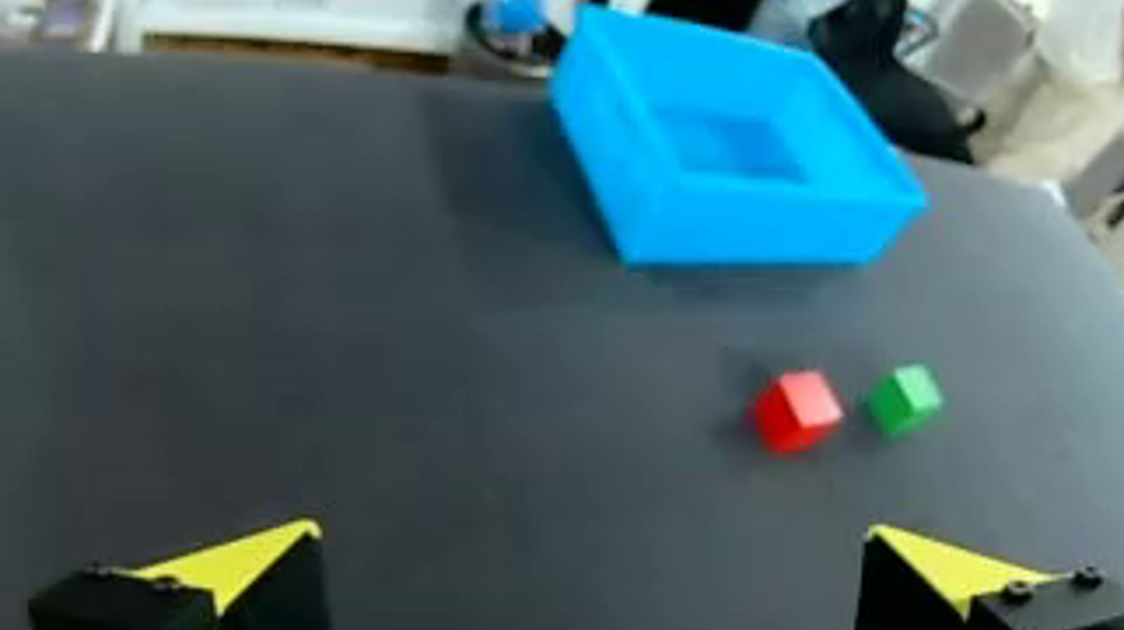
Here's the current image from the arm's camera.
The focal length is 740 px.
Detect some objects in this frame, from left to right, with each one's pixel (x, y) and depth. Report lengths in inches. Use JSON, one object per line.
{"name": "blue plastic bin", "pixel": [698, 145], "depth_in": 21.2}
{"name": "red cube", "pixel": [793, 411], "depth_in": 14.2}
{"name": "green cube", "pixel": [908, 397], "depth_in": 16.0}

